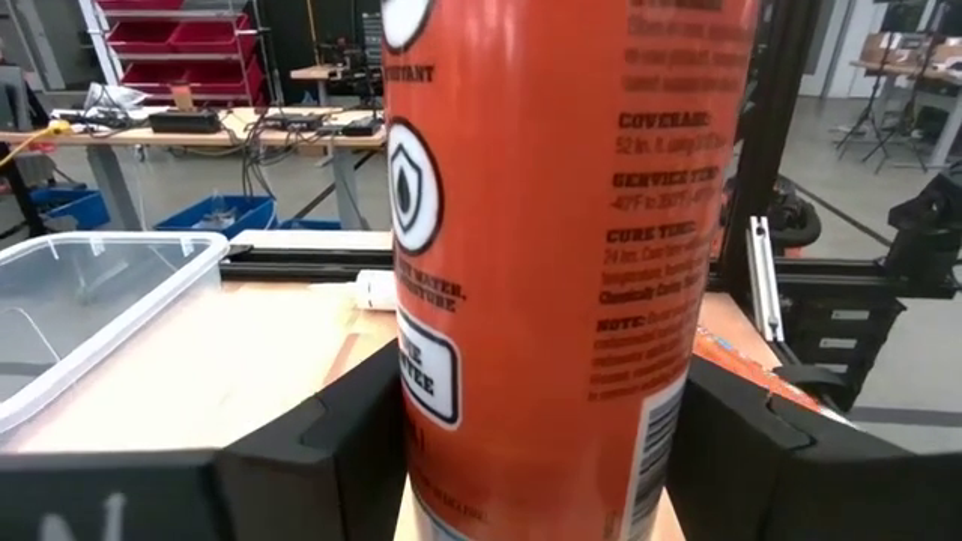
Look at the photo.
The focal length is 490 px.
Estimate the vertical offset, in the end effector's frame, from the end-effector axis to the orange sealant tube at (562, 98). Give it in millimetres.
55 up

